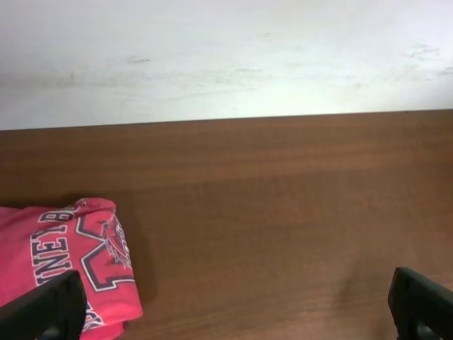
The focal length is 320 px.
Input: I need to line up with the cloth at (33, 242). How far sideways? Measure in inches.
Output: Maybe 11.3 inches left.
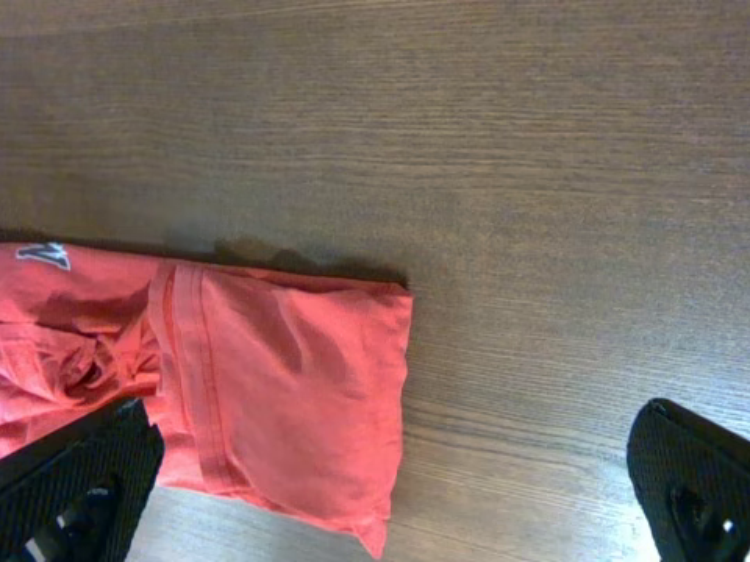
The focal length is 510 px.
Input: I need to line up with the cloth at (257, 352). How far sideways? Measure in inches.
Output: Maybe 3.3 inches left.
